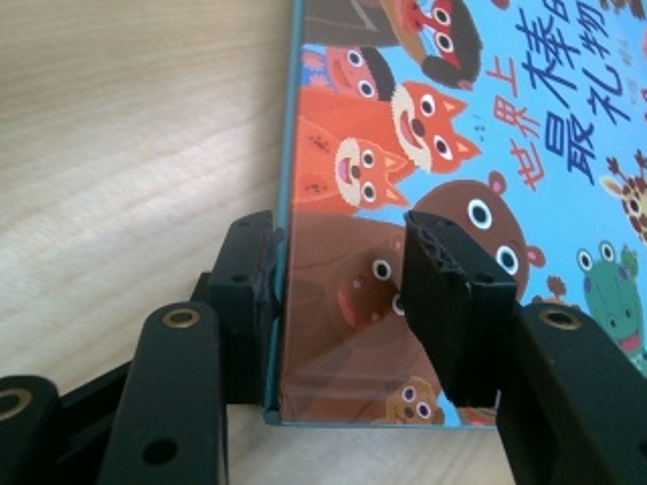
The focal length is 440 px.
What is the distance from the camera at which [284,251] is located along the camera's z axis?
10.2 centimetres

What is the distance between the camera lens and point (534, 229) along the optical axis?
0.15m

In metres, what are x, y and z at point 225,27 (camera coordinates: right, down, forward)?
(-0.030, -0.066, 0.133)

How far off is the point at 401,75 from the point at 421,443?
0.11 meters

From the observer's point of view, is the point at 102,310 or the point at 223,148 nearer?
the point at 102,310

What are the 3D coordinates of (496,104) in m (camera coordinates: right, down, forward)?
(0.062, -0.050, 0.161)

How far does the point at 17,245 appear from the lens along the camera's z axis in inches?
3.60

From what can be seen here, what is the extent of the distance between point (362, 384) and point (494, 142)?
0.10 m

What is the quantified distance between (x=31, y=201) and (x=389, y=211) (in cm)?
8.6

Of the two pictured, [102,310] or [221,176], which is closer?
[102,310]

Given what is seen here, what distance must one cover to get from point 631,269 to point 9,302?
199 millimetres

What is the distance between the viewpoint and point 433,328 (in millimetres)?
87

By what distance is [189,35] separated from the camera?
0.414 ft

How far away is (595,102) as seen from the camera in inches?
7.50

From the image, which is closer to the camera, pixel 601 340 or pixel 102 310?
pixel 601 340

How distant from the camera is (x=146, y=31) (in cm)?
12.0

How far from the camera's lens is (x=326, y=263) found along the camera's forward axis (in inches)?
4.05
